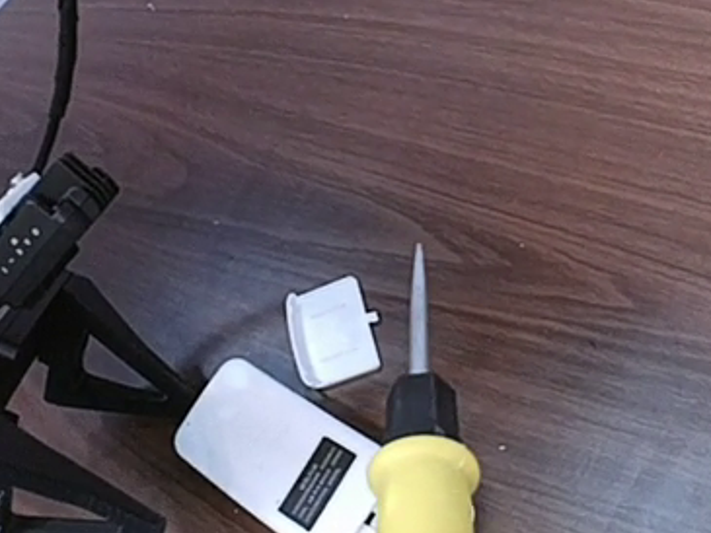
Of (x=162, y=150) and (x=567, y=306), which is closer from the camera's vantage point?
(x=567, y=306)

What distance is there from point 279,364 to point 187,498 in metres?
0.08

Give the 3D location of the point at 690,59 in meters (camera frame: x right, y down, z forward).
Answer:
(0.179, -0.111, 0.311)

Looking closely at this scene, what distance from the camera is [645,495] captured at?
22.7 cm

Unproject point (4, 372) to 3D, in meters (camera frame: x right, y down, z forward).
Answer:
(-0.137, 0.043, 0.232)

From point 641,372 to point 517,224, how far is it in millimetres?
91

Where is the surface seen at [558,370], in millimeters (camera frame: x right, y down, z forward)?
(83, 44, 263)

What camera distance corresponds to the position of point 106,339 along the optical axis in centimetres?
27.8

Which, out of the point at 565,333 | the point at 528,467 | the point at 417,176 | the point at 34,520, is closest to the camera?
the point at 34,520

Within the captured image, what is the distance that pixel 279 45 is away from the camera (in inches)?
16.59

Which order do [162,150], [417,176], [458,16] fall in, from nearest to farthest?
[417,176], [458,16], [162,150]

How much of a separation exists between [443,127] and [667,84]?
0.401 ft

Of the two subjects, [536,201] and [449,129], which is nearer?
[536,201]

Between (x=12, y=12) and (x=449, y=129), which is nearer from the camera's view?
(x=449, y=129)

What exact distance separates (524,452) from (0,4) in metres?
0.73

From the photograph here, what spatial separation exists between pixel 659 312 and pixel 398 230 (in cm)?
12.9

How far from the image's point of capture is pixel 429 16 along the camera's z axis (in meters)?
0.39

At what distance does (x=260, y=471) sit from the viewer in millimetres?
269

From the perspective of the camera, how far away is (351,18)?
41.2cm

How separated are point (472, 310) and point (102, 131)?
30.2 cm

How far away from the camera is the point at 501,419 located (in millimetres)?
262

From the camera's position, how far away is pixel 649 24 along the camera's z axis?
1.088 ft

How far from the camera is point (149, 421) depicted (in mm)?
317
